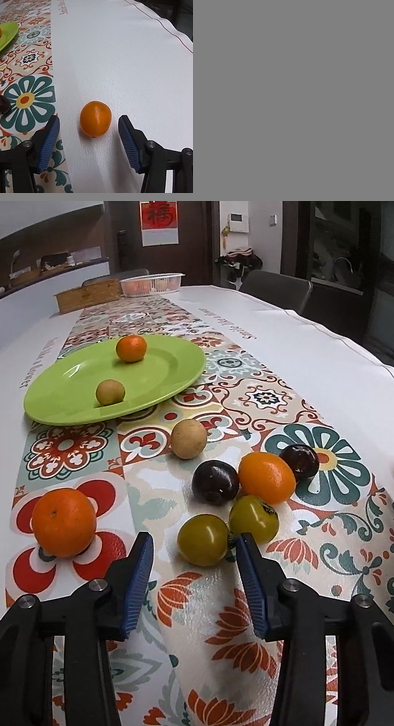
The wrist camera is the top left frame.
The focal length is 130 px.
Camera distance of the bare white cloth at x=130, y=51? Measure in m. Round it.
0.21 metres
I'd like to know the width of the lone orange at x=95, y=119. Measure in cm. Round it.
3 centimetres
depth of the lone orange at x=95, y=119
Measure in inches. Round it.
5 inches
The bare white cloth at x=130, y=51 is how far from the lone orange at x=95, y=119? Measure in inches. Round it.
6 inches
